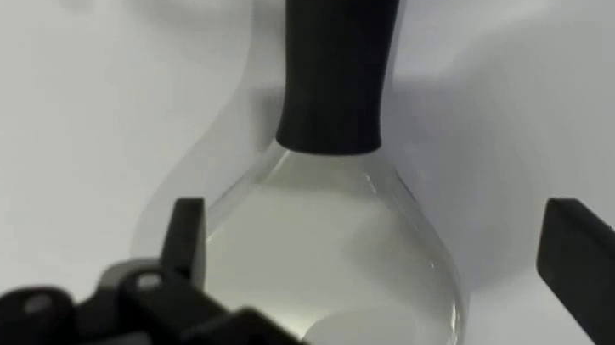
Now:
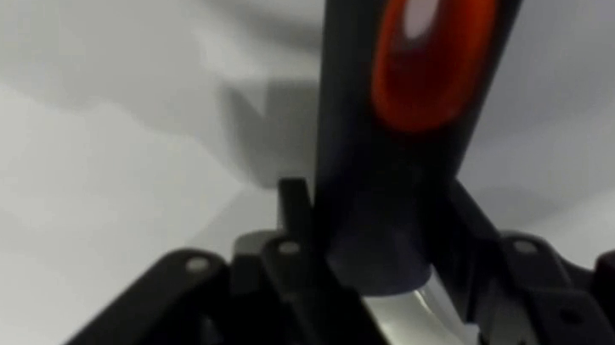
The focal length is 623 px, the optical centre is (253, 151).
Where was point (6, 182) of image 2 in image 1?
[80, 34]
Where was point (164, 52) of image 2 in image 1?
out of view
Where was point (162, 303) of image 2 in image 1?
on the gripper
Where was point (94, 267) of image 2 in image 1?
[136, 139]
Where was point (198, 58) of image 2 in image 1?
out of view
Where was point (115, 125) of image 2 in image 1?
out of view
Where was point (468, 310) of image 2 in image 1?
on the gripper
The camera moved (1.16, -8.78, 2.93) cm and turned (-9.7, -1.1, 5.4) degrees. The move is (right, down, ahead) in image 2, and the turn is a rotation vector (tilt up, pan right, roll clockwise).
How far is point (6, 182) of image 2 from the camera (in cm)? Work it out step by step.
Match in image 1: (80, 34)
Lens distortion: small
Without the rotation = (80, 34) rotated by (9.7, 1.1, -5.4) degrees = (70, -61)
Disparity in y = -61 - 182 = -243 px
Pixels from centre = -61 - 151 = -212 px
Depth = (focal length · move down - pixels from centre · move ahead) / disparity = (623 · (-8.78) - (-212) · 2.93) / (-243) = (-5469.94 - (-621.16)) / (-243) = -4848.78 / (-243) = 20.0 cm
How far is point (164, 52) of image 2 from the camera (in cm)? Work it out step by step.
Match in image 1: out of view, so can't triangulate
Estimated depth ≈ 16.4 cm
